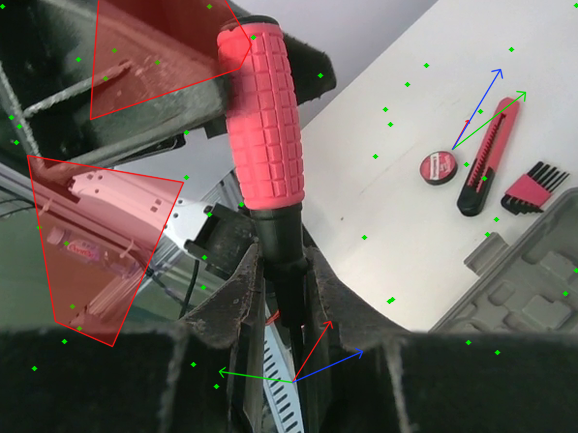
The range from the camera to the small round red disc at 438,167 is 45.2 cm.
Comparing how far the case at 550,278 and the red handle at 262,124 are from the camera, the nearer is the red handle.
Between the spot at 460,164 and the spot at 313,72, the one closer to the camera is the spot at 313,72.
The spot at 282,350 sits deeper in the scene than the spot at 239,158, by 36.1 cm.
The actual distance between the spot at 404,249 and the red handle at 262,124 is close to 36.7 cm.
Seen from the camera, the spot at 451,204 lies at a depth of 43.0 cm.
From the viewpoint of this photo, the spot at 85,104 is 13.1 cm away.
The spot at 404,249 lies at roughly 44.0 cm from the camera.
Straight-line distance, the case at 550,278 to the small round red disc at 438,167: 17.7 cm.
